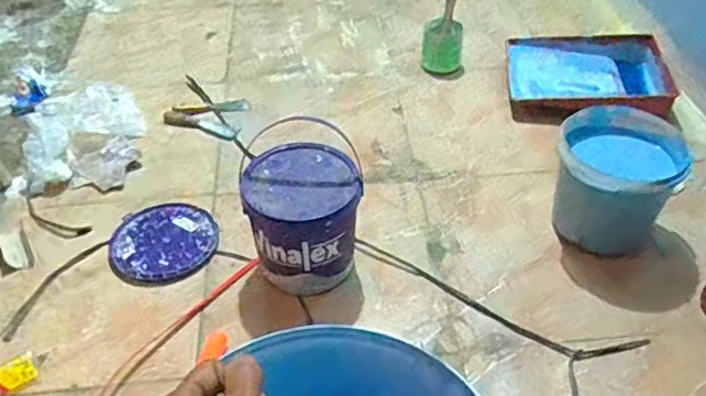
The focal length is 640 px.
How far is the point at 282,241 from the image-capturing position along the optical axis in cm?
97.7

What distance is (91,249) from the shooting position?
1.145 meters

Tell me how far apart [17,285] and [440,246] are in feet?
2.355

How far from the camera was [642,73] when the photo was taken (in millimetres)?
1442

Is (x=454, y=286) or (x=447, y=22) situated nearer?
(x=454, y=286)

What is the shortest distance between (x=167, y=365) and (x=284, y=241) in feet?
0.827

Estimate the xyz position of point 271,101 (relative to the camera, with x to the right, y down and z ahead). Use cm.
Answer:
(-18.7, -22.1, 147.6)

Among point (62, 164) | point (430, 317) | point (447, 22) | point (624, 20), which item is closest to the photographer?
point (430, 317)

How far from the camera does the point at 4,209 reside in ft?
3.969

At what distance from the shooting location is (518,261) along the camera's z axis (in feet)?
3.638

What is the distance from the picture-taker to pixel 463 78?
1514mm

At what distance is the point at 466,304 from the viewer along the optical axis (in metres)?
1.056

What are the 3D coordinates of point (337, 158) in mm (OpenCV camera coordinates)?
(-25, -63, 1031)

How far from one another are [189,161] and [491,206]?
61.7cm

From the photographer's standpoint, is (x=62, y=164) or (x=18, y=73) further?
(x=18, y=73)

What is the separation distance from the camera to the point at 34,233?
1.170m

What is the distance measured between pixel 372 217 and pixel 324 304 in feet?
0.746

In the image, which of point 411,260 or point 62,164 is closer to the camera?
point 411,260

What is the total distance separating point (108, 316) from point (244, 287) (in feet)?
0.715

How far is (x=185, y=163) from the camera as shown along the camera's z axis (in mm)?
1319

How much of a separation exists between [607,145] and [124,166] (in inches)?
36.74

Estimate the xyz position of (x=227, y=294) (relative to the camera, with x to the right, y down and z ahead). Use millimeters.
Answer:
(-206, 158, 1060)

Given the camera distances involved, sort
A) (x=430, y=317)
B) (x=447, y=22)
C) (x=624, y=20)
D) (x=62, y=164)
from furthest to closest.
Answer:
(x=624, y=20) → (x=447, y=22) → (x=62, y=164) → (x=430, y=317)
